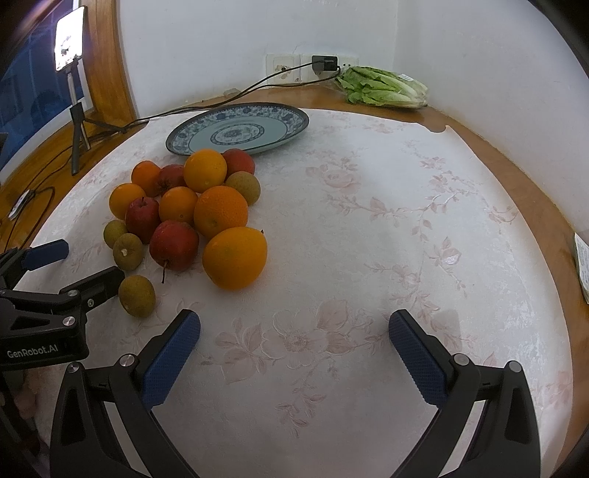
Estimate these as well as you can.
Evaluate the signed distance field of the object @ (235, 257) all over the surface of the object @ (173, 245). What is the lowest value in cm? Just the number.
1.2
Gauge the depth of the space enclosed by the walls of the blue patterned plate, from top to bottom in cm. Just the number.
1.4
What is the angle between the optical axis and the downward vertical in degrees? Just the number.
40
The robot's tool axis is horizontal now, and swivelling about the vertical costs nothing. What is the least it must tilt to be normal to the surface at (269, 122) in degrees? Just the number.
86
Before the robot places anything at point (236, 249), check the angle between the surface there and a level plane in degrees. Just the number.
13
